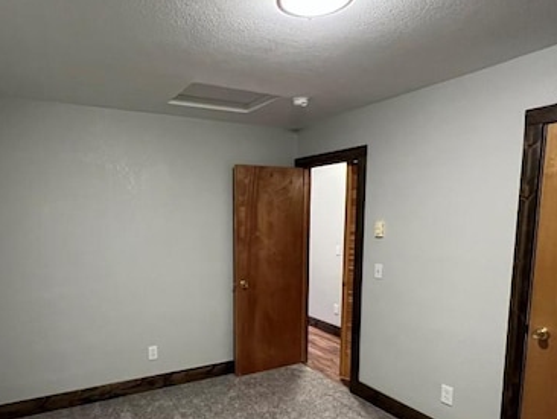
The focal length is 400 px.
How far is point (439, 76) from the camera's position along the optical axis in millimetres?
2717

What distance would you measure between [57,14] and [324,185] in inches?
158

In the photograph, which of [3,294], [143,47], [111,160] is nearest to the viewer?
[143,47]

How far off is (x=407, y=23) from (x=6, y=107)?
2536 millimetres

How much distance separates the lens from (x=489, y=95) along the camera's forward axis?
8.47ft

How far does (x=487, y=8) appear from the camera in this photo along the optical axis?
187 centimetres

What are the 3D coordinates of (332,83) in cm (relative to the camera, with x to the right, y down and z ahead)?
(31, -77, 273)

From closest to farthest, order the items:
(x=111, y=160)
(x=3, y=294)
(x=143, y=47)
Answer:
(x=143, y=47)
(x=3, y=294)
(x=111, y=160)

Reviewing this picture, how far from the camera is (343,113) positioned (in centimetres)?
359

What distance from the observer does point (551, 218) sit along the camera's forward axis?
2.27 meters

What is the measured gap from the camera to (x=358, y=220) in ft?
11.1

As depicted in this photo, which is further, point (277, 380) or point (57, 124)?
point (277, 380)

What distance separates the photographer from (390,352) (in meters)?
3.06

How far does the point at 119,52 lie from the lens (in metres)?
2.07

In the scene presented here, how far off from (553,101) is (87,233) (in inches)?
118

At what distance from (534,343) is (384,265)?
3.57 ft

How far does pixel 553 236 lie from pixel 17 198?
328 centimetres

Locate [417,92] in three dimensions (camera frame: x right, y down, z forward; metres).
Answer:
(0.89, -0.75, 2.98)

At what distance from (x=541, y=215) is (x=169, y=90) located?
7.40ft

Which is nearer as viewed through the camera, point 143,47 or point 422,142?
point 143,47

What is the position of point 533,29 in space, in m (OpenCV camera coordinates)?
(1.11, -0.78, 2.11)

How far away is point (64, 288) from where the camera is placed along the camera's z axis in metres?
2.87

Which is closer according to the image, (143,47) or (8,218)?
(143,47)
